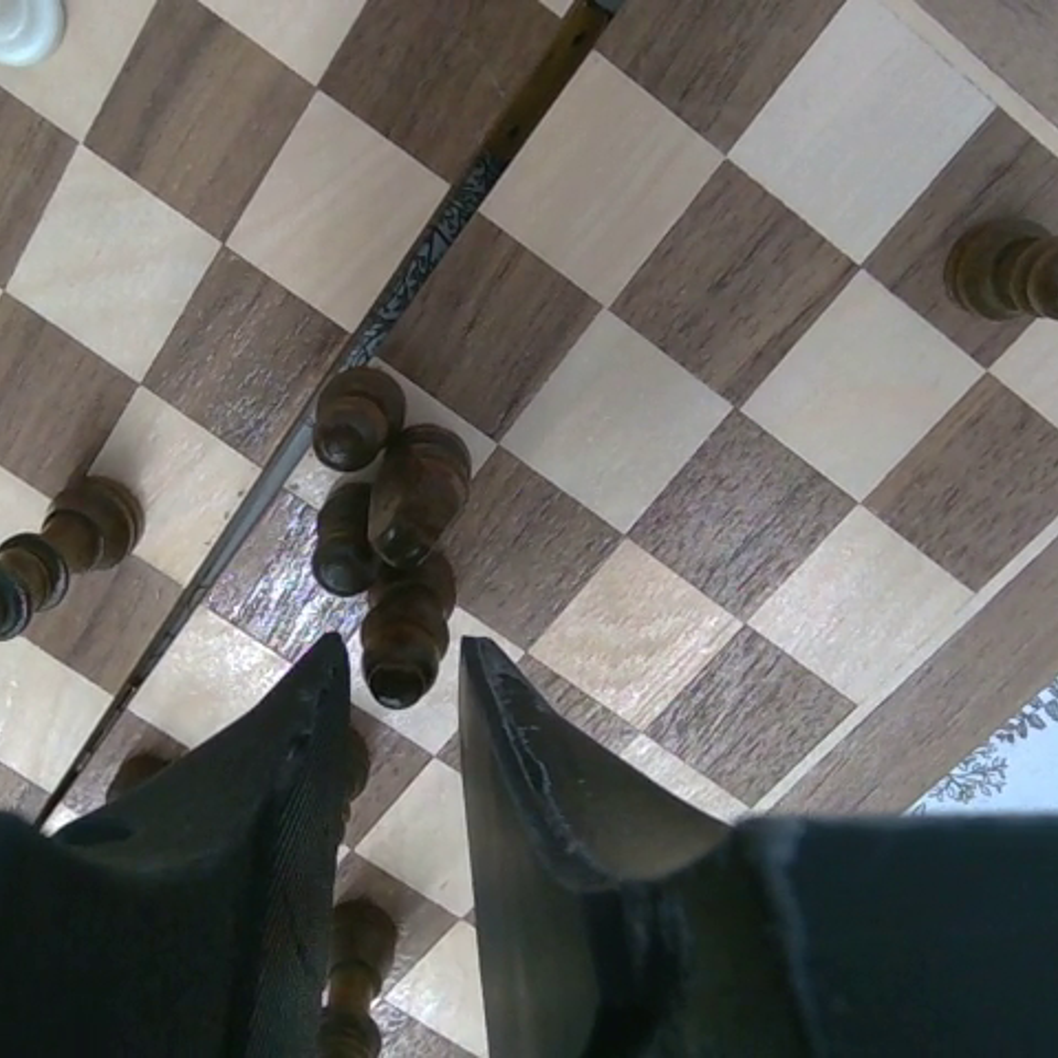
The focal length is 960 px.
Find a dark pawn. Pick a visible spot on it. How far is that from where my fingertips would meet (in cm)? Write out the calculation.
Where the fingertips would meet: pixel (405, 657), depth: about 14.9 cm
Dark pawn: pixel (7, 585), depth: about 14.4 cm
Forward = object depth - fingertip depth = 14.4 - 14.9 = -0.5 cm
Right of the fingertips: about -6.0 cm
Down from the fingertips: about -1.1 cm
Total distance = sqrt(forward^2 + right^2 + down^2) = sqrt((-0.5)^2 + (-6.0)^2 + (-1.1)^2) = 6.1 cm
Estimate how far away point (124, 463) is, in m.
0.183
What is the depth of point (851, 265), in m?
0.161
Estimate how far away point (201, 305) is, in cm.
17.2
